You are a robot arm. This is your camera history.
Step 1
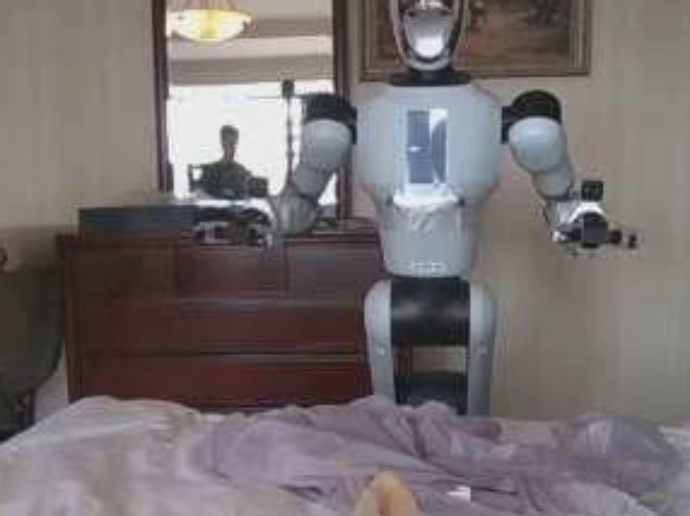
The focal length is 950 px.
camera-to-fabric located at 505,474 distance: 108 centimeters
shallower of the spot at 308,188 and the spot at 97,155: The spot at 308,188
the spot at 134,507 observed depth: 111 centimeters
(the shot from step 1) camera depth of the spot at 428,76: 186 centimeters
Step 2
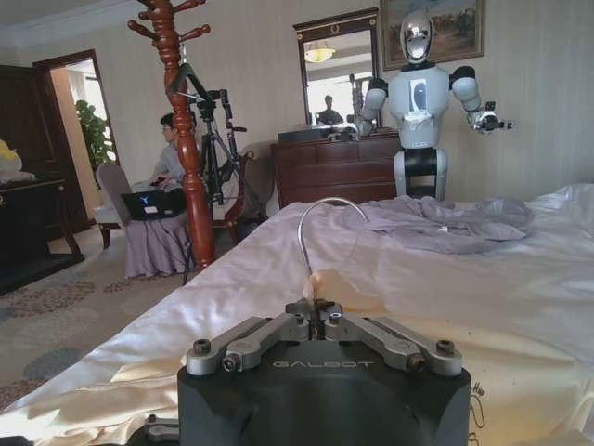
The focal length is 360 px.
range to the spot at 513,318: 63 centimeters
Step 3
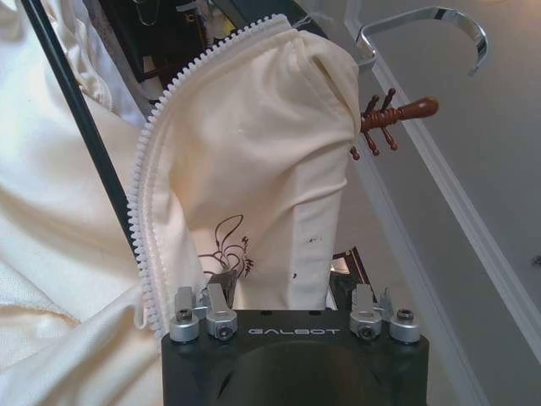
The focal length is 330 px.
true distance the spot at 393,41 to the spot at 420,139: 104 centimeters
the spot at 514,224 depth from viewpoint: 230 centimeters
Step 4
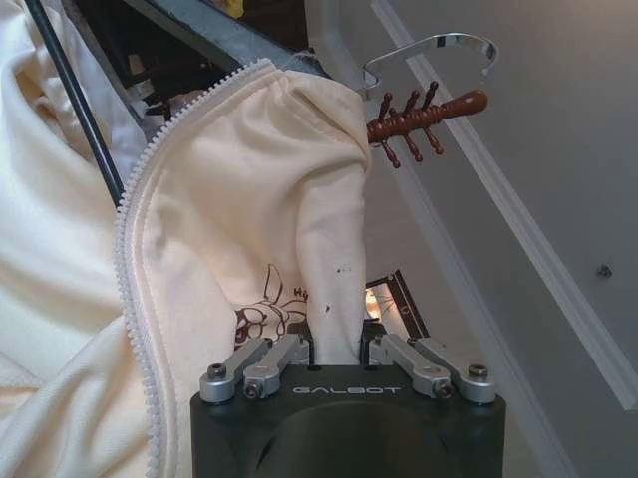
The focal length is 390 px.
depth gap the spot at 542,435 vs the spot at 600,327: 66 centimeters
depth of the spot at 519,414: 315 centimeters
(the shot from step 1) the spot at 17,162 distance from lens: 359 centimeters
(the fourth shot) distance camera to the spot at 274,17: 449 centimeters
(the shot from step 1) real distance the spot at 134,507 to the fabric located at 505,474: 44 centimeters
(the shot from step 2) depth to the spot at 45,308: 247 centimeters
